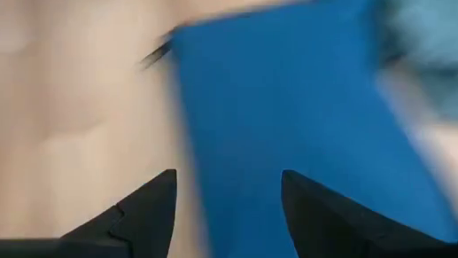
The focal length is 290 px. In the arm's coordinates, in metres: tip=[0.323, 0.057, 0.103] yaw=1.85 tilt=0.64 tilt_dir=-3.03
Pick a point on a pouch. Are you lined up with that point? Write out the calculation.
Pouch: at (298, 121)
Going straight down, the gripper lands at: (211, 191)
Error right in the picture ≈ 0.050 m
Error up in the picture ≈ 0.041 m
Picture right, in the arm's axes = (cos(yaw), sin(yaw)) = (cos(1.85), sin(1.85)) = (-0.276, 0.961)
Picture up, in the arm's axes = (-sin(yaw), cos(yaw)) = (-0.961, -0.276)
Move = error right × picture right + error up × picture up = 0.050 × (-0.276, 0.961) + 0.041 × (-0.961, -0.276) = (-0.053, 0.037) m
New position = tip + move = (0.323, 0.057) + (-0.053, 0.037) = (0.270, 0.094) m
Distance to move = √((-0.053)² + 0.037²) = 0.065 m
Lined up (within 0.02 m)? 0.065 ≥ 0.02, so no
